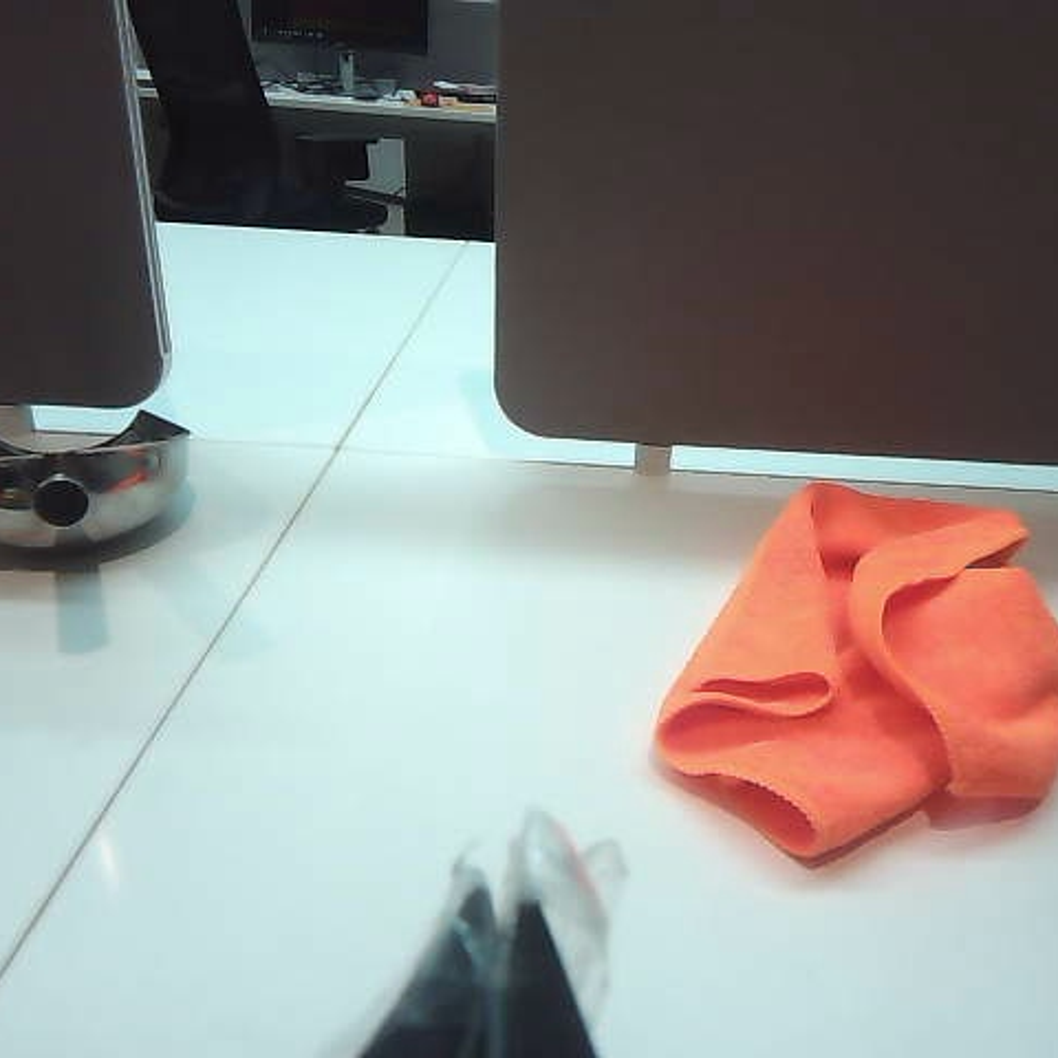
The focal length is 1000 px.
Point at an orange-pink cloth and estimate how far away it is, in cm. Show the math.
Pixel: (865, 660)
Edges: (736, 584), (1053, 779)
Span in the image = √((1053 - 736)² + (779 - 584)²) = 372 px
True span ≈ 16.3 cm
Depth = focal length × true span / span in the image = 1000 × 16.3 / 372 = 43.8 cm
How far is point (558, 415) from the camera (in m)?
0.62
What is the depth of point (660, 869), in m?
0.33
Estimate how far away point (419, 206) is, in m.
3.59
